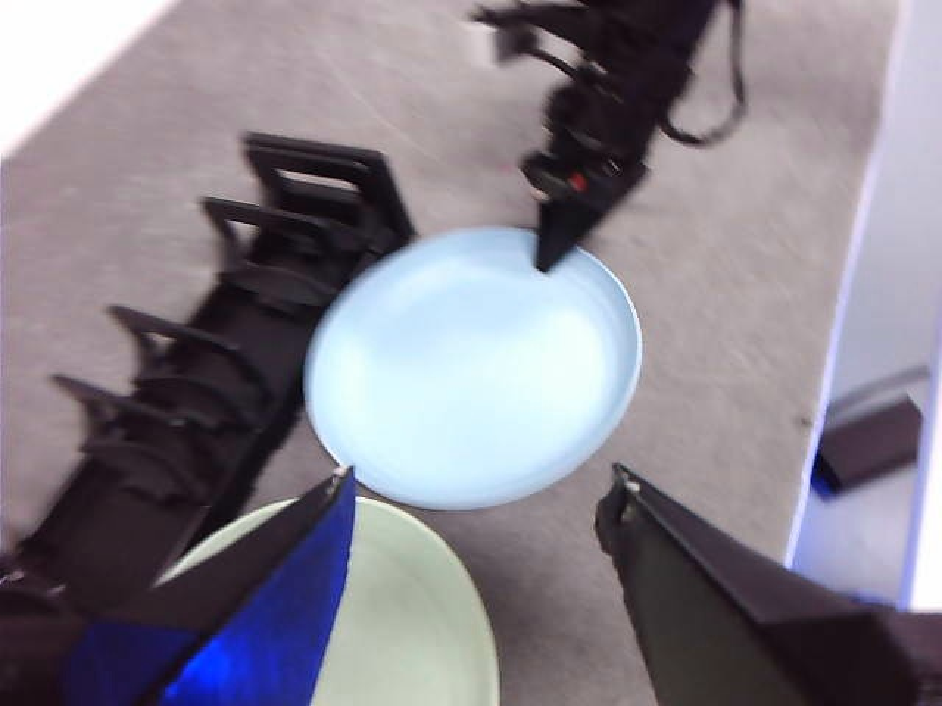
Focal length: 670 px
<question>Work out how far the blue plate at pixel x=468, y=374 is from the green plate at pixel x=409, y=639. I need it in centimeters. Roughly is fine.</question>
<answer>16</answer>
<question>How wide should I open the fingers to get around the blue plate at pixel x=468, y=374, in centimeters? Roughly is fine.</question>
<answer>21</answer>
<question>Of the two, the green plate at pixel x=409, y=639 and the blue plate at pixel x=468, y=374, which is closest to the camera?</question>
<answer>green plate</answer>
